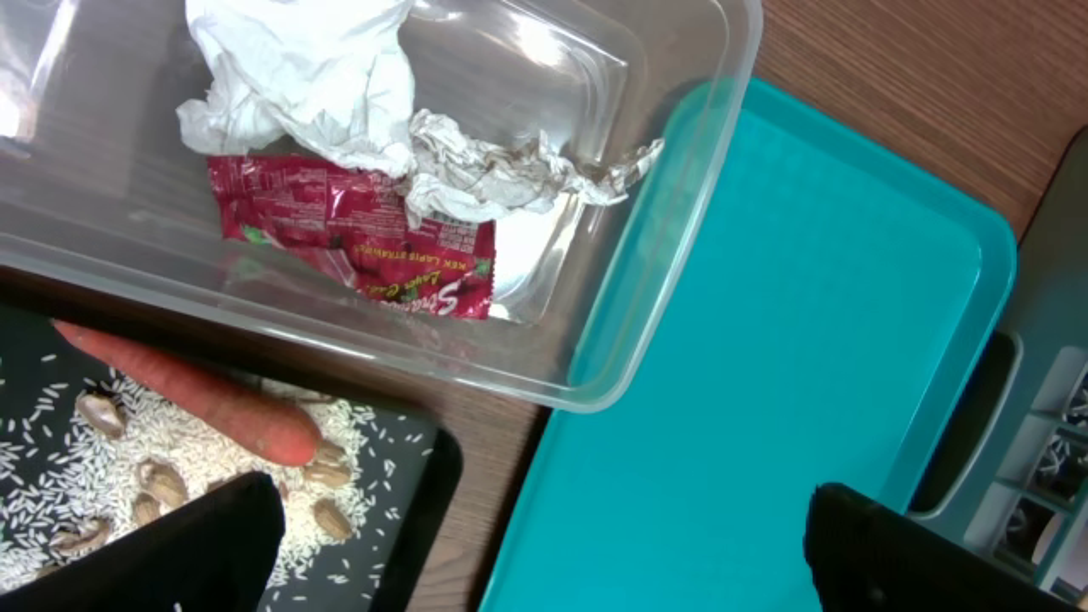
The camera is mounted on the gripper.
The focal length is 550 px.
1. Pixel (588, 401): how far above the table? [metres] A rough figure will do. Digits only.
0.10
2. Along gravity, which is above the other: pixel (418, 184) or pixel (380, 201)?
pixel (418, 184)
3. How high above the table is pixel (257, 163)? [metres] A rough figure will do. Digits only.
0.03
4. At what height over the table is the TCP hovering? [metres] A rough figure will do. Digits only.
0.23
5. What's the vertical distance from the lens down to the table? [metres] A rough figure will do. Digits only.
0.31
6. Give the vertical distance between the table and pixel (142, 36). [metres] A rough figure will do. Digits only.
0.00
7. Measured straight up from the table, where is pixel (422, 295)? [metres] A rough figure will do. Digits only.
0.04
